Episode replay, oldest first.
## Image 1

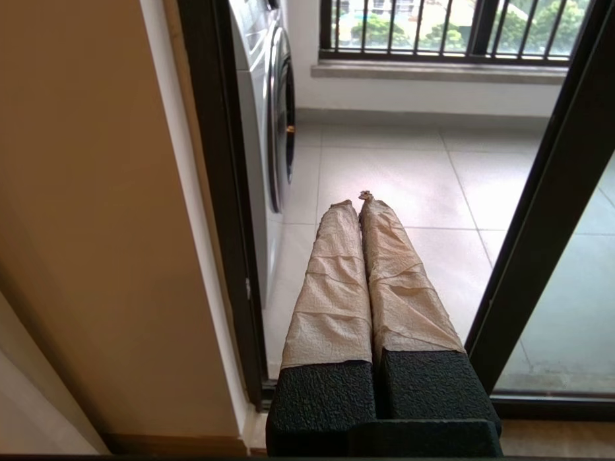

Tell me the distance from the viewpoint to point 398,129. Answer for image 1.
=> About 2.17 meters from the camera.
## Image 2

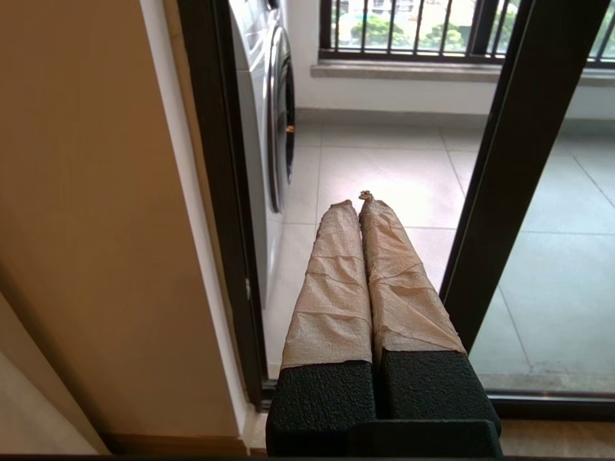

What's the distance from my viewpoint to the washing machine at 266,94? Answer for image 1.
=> I'd estimate 1.00 meters.
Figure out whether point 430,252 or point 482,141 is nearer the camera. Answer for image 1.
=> It looks like point 430,252 is nearer.
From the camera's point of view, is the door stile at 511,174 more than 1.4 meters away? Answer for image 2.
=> no
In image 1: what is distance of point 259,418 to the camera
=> About 1.03 meters from the camera.
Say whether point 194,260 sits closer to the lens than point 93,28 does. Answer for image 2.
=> no
